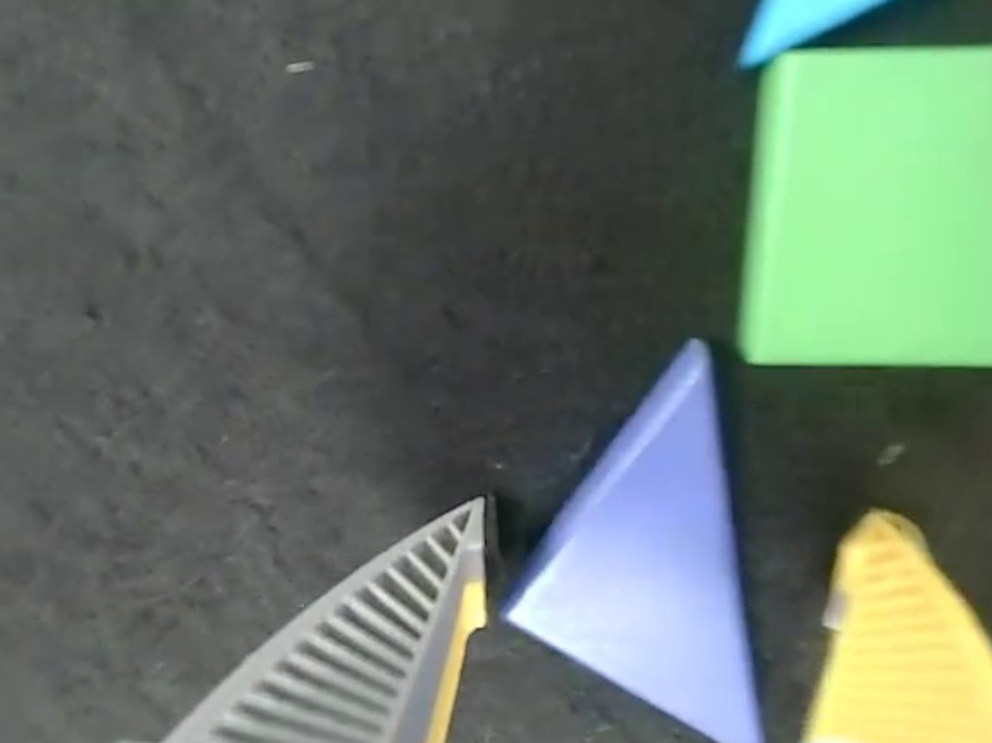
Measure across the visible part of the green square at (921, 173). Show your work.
Physical span ≈ 3.4 cm
Edges: (919, 364), (923, 48)
Span in pixels = √((923 - 919)² + (364 - 48)²) = 316 px
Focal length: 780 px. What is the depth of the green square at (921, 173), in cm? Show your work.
Distance from the camera = focal length · physical span / span in pixels = 780 · 3.4 / 316 = 8.4 cm
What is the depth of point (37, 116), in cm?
9.3
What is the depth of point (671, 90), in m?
0.09
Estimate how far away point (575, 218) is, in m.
0.09
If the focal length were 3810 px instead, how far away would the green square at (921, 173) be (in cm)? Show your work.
Distance from the camera = focal length · physical span / span in pixels = 3810 · 3.4 / 316 = 41.0 cm
